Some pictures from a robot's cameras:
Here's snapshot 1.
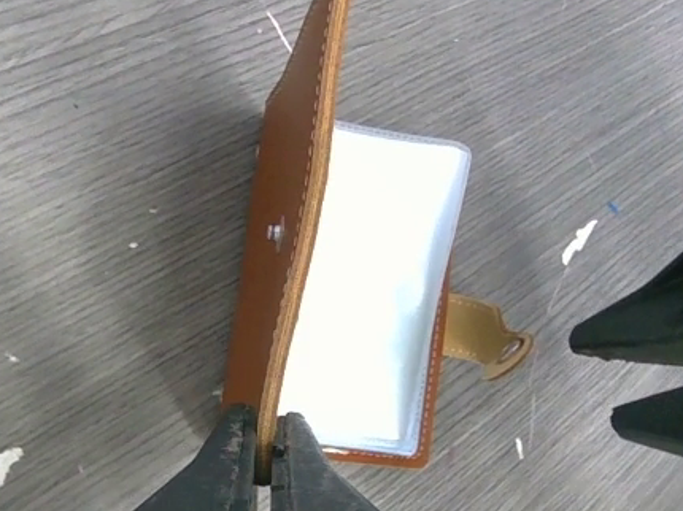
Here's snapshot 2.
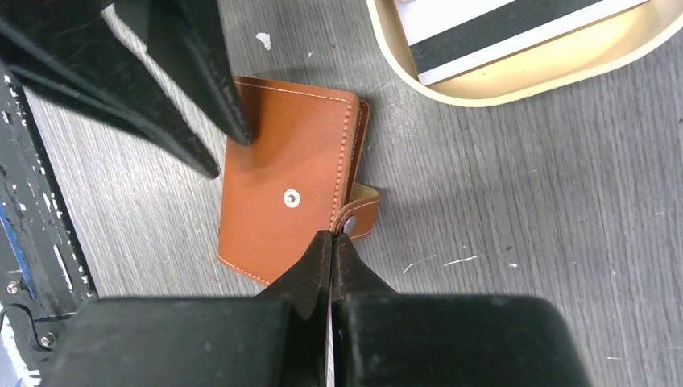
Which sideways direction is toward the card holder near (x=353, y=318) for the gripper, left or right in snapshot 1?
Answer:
right
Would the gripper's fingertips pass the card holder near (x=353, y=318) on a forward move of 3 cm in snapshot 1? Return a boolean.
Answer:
false
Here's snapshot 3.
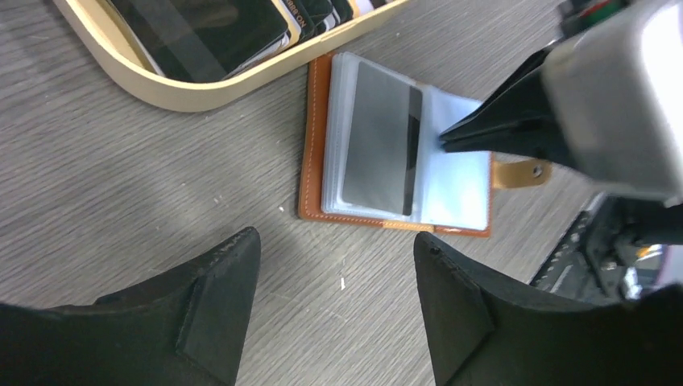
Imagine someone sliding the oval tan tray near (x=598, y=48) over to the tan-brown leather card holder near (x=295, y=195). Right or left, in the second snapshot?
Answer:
left
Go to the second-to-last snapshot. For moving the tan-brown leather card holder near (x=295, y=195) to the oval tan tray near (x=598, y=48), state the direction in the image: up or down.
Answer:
up
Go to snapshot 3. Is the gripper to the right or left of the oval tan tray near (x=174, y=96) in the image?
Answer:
right
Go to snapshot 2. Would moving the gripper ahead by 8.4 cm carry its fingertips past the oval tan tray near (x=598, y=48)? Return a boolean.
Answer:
true
